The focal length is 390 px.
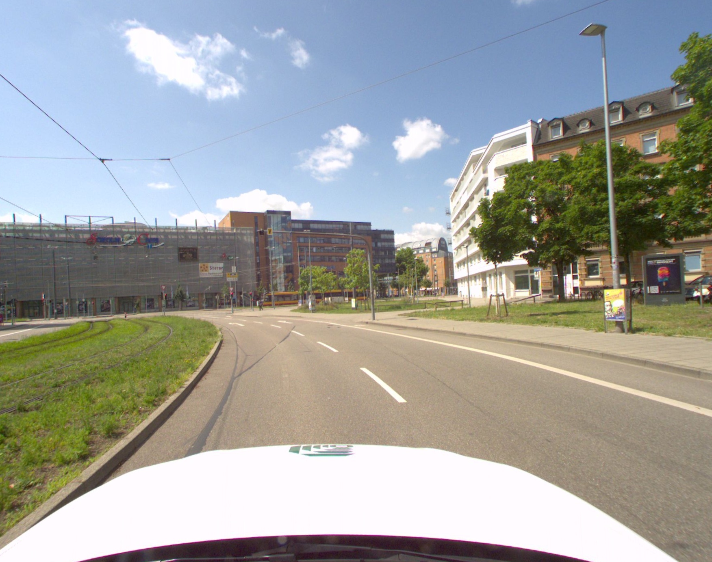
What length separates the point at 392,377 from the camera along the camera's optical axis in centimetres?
756

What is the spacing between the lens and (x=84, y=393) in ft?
18.3

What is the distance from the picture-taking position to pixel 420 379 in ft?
24.4

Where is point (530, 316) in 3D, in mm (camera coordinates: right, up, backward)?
(8025, -1691, -19422)

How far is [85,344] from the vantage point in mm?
15495

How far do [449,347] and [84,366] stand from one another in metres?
10.00

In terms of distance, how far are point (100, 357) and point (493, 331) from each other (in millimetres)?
13128

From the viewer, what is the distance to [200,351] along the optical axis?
11.1 meters

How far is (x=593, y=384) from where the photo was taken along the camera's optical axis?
6.73 metres

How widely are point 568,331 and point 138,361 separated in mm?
12694

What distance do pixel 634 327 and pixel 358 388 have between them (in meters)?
9.88

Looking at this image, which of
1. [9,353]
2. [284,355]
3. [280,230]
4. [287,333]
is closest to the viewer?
[284,355]

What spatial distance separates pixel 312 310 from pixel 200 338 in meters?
24.8

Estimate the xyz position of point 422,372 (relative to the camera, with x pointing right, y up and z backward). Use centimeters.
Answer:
(130, -183, -813)

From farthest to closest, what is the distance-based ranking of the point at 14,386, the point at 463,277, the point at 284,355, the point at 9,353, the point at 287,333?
the point at 463,277
the point at 287,333
the point at 9,353
the point at 284,355
the point at 14,386

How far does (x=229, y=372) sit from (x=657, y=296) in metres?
20.1

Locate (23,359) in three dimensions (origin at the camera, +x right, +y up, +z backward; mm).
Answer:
(-10171, -2371, -10924)

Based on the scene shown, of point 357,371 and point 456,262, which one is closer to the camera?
point 357,371

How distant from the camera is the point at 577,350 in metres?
9.95

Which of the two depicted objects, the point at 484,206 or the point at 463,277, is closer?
the point at 484,206

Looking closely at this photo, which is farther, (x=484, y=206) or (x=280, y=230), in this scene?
(x=280, y=230)

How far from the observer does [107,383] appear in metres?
7.02

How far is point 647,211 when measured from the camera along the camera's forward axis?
22.2 meters
